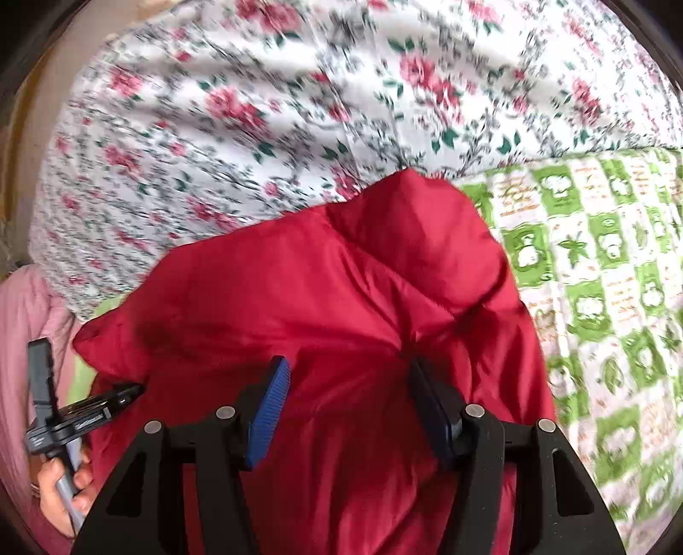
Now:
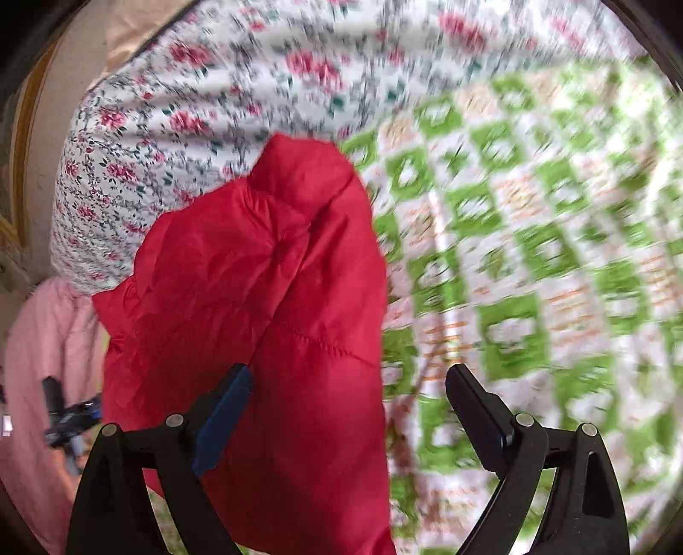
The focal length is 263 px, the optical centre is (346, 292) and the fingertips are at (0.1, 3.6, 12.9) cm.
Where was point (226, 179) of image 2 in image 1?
[268, 201]
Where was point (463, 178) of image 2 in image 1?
[582, 271]
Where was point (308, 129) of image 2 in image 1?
[402, 158]
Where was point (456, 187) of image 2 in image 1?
[576, 280]
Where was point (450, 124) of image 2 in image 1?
[571, 201]
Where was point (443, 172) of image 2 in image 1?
[564, 259]
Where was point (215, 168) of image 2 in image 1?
[254, 182]
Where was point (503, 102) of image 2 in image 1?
[612, 188]
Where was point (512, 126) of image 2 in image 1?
[620, 219]
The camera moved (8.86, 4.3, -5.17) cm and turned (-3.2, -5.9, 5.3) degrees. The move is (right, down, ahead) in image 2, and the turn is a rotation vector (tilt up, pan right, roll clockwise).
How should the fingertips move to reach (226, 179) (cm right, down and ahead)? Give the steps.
Match in image 1: (268, 201)
Lens distortion: too large to triangulate
Depth ≈ 26.7 cm
Right of the camera ≈ -14.2 cm
Down from the camera ≈ -13.3 cm
From the fingertips = (right, down, depth) - fingertips = (-14.2, -13.3, 26.7) - (0.1, 3.6, 12.9) = (-14.3, -16.9, 13.8) cm
Between the fingers? no
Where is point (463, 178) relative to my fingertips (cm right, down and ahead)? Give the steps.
Match in image 1: (582, 271)
Lens distortion: too large to triangulate
Depth ≈ 15.3 cm
Right of the camera ≈ 7.9 cm
Down from the camera ≈ -7.7 cm
From the fingertips = (right, down, depth) - fingertips = (7.9, -7.7, 15.3) - (0.1, 3.6, 12.9) = (7.8, -11.3, 2.4) cm
Between the fingers? no
